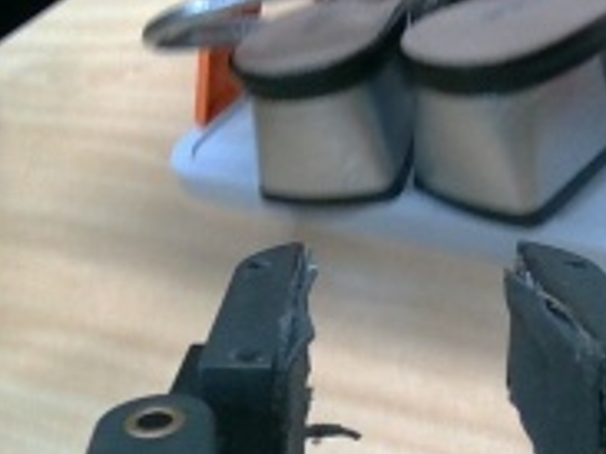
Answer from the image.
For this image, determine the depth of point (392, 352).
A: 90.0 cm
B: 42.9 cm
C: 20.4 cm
C: 20.4 cm
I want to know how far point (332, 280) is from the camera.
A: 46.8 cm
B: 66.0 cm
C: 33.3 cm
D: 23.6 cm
D: 23.6 cm
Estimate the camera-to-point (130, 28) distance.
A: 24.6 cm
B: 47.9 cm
B: 47.9 cm
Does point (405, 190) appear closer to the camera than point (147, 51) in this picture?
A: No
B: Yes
B: Yes
